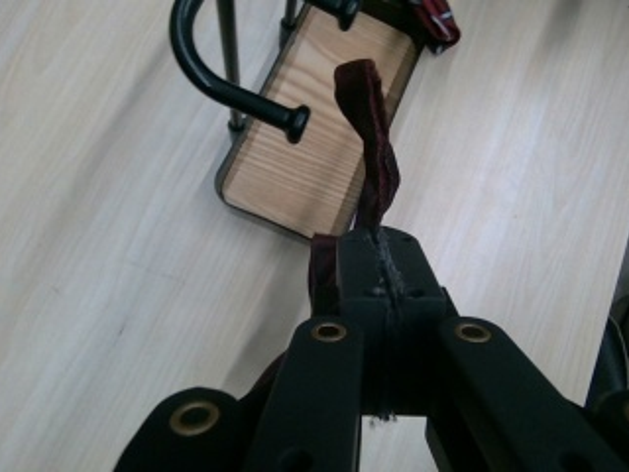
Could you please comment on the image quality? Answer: Slightly soft and a little dim.
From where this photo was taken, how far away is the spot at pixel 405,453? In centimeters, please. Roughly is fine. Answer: 30 cm.
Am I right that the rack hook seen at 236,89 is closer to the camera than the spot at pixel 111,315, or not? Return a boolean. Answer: True
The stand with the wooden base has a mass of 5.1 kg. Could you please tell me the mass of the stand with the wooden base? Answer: The stand has a mass of 5.1 kg.
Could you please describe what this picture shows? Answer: A dark gripper holds a dark red strip of fabric above a pale table, near a small stand with a wooden base and curved black arms.
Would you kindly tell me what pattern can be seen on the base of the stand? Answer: The base has a wavy wood-grain pattern.
